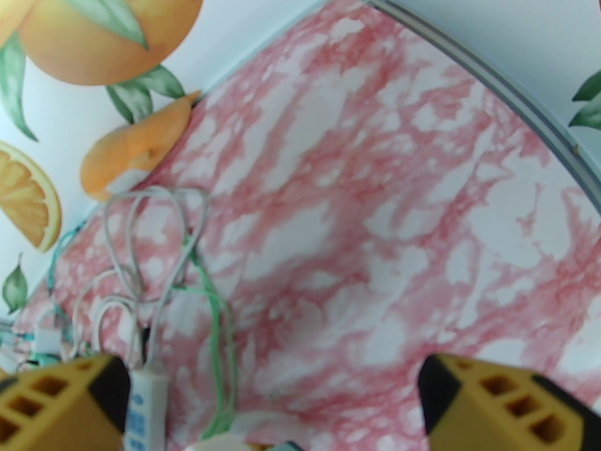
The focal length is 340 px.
Does the right side of the frame lie nearer to the power strip than the left side does?
a: no b: yes
a
After turning this image 90 degrees to the right, is the power strip in the top or bottom half?
a: top b: bottom
a
